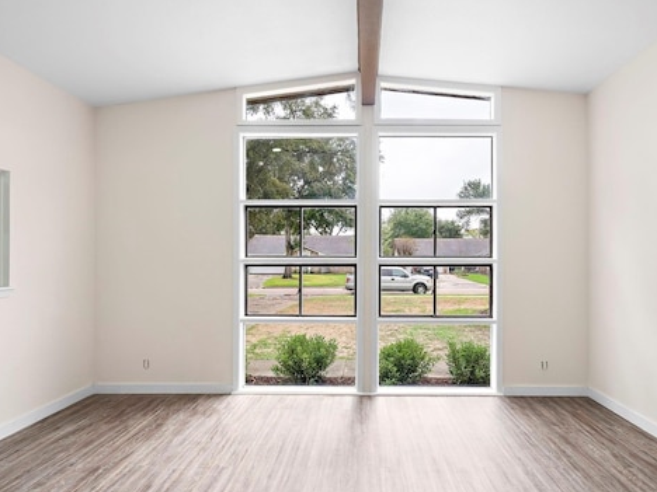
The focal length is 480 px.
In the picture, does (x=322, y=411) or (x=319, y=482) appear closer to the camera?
(x=319, y=482)

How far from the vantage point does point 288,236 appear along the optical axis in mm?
5077

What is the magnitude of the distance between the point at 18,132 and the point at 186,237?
5.27 feet

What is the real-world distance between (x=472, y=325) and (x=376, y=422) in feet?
5.17

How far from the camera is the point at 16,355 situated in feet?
13.2

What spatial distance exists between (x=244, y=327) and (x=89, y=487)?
7.39ft

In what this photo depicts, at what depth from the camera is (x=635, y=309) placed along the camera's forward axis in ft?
12.7

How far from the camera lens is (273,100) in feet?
17.0

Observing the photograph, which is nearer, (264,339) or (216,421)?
(216,421)

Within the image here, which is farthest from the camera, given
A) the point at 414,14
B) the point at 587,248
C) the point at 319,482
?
the point at 587,248

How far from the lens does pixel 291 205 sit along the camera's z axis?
5.05 m

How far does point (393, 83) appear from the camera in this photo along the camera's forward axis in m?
5.02

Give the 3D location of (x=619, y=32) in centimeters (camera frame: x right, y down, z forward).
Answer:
(223, -163, 355)

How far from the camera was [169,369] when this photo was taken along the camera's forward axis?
4992 mm

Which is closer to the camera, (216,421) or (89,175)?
(216,421)

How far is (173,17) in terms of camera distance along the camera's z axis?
11.8 feet

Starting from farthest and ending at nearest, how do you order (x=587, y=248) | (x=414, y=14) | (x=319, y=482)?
(x=587, y=248), (x=414, y=14), (x=319, y=482)

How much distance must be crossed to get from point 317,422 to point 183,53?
10.8ft

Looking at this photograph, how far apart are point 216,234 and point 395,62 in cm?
245

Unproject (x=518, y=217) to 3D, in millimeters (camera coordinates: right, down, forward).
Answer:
(1938, -285, 4744)

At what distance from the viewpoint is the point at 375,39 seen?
11.8ft

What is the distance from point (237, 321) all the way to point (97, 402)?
1487 mm

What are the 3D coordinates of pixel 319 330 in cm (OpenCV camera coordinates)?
(-9, 89, 507)
